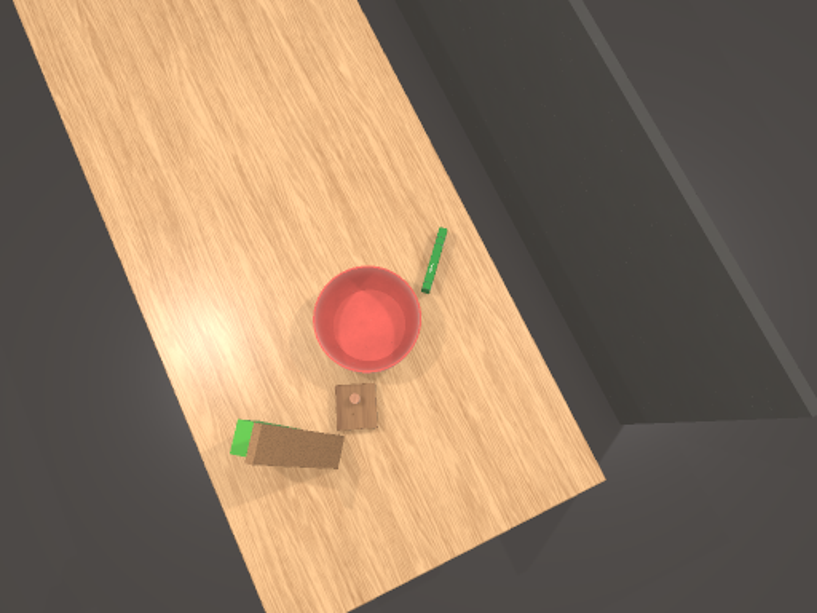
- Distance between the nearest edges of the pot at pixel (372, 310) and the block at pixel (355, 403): 0.02 meters
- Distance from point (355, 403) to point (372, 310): 0.17 meters
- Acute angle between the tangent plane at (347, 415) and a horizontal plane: 0 deg
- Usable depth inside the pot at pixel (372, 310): 0.07 meters
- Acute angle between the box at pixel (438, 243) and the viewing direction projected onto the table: 13 deg
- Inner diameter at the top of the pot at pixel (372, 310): 0.18 meters
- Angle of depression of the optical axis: 79 deg
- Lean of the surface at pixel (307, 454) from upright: 22 deg
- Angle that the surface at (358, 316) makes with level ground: 0 deg
